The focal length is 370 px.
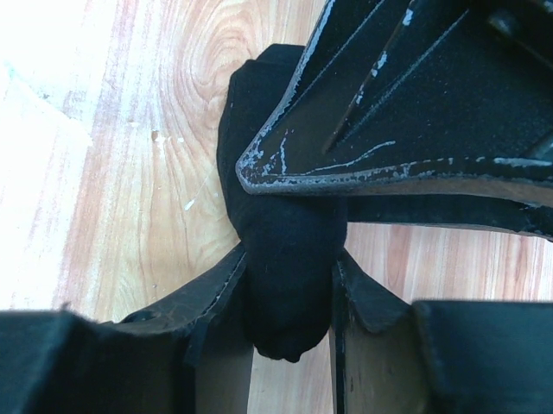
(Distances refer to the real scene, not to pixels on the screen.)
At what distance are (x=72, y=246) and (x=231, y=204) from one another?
0.056 metres

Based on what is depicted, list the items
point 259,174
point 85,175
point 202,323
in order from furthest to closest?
point 85,175 > point 259,174 > point 202,323

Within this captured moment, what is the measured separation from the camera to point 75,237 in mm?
133

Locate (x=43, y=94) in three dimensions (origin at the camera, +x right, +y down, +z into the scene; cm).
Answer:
(-7.6, -3.7, 12.8)

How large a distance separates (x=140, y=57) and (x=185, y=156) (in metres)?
0.039

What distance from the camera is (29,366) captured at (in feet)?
0.114

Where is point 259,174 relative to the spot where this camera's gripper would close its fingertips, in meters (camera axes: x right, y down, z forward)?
(-0.012, -0.027, -0.038)

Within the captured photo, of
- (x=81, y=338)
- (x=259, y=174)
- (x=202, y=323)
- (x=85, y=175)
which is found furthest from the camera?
(x=85, y=175)

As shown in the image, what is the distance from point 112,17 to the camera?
0.440 feet

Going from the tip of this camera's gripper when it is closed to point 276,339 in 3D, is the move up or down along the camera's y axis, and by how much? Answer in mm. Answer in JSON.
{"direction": "down", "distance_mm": 24}

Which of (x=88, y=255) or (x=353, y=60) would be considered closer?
(x=353, y=60)

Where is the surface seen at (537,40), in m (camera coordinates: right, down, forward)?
(0.044, -0.028, 0.058)

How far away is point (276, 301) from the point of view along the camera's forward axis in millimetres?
114

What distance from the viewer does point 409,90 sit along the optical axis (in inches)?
3.12

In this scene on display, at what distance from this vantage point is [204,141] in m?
0.148

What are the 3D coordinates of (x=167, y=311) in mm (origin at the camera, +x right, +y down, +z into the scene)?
(-23, 22, 81)

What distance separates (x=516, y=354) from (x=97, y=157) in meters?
0.136

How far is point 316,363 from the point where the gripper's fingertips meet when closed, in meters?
0.060

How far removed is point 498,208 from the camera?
114 millimetres

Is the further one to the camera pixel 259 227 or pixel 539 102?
pixel 259 227

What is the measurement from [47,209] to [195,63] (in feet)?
0.241

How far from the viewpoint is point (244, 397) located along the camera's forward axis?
0.121 m

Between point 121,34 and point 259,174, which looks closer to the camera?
point 259,174

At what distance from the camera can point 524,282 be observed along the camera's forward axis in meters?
0.224

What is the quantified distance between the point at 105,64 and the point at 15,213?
2.29 inches

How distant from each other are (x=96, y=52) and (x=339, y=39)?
0.088 m

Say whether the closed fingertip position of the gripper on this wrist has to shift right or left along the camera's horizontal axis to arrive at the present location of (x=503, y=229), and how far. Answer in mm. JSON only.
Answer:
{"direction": "right", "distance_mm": 66}
